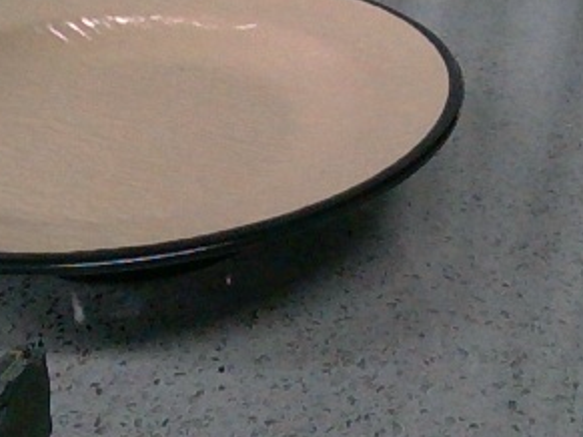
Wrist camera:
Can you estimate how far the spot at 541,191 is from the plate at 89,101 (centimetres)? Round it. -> 17 centimetres
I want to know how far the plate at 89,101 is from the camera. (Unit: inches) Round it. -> 12 inches
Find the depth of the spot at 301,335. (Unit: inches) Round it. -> 9 inches
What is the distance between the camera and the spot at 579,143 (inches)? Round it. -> 13 inches
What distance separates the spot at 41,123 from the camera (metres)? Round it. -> 0.29 metres
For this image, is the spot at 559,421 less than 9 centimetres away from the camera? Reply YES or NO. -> NO
